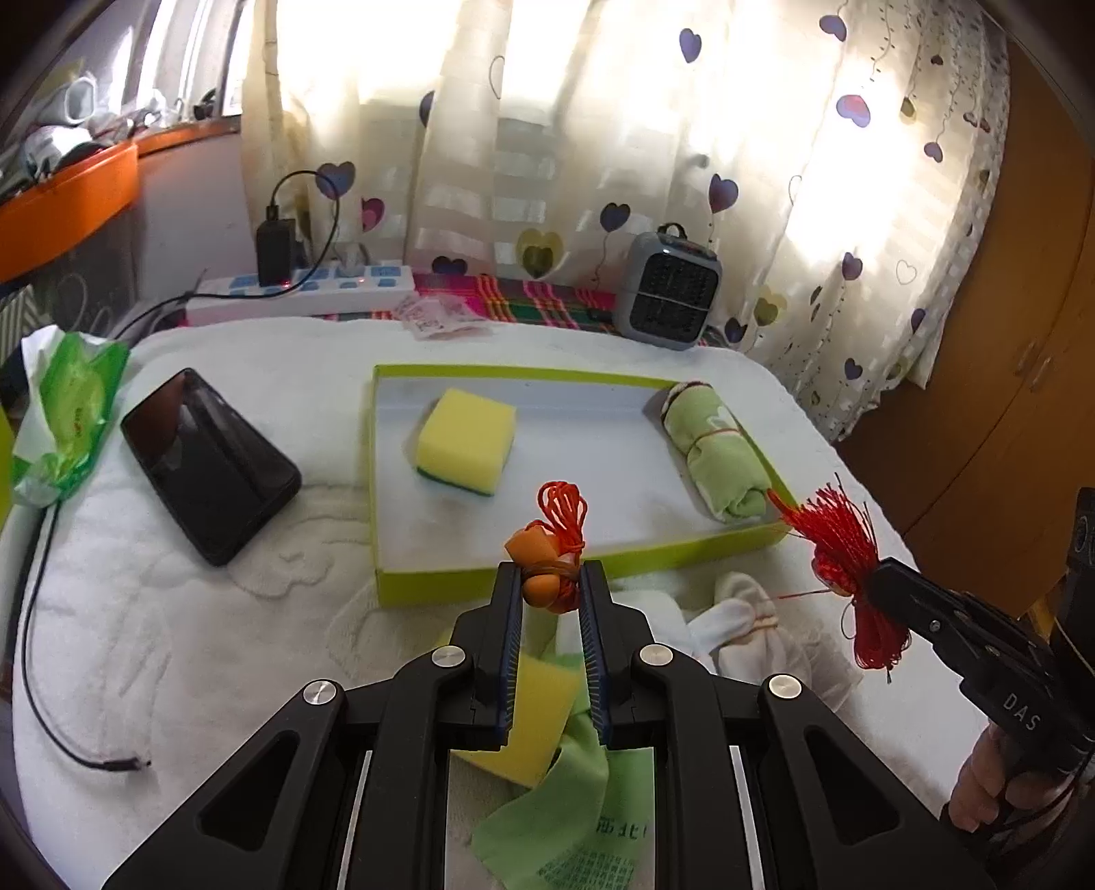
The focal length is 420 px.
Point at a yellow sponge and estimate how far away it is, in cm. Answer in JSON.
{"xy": [465, 440], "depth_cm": 22.9}
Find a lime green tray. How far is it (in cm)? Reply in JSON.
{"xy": [590, 430], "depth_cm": 30.8}
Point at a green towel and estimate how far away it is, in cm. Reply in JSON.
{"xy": [731, 480], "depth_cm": 26.5}
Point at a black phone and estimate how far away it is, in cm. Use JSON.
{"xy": [214, 471], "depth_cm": 18.8}
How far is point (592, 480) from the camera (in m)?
0.27
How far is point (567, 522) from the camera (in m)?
0.12
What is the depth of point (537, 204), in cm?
45.1
